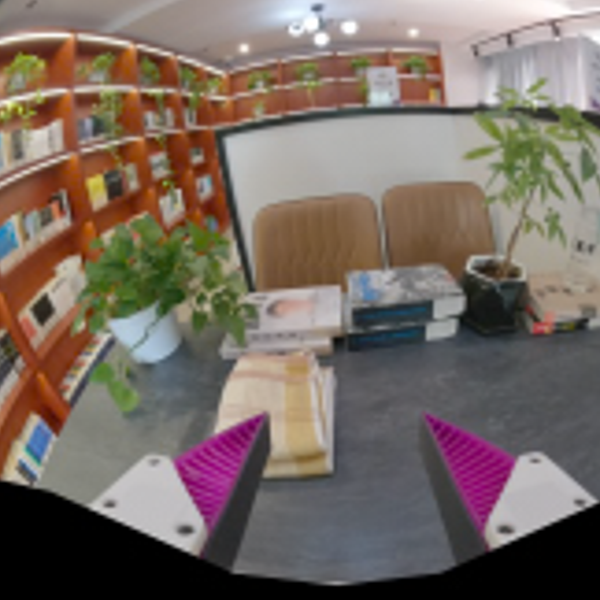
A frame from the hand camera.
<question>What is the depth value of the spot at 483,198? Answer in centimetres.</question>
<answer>100.7 centimetres.</answer>
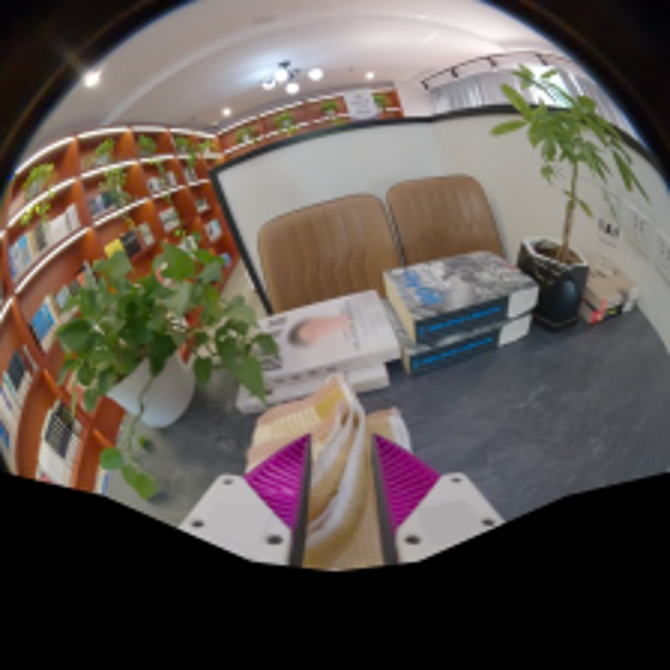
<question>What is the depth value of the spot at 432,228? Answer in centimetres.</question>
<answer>82.3 centimetres.</answer>
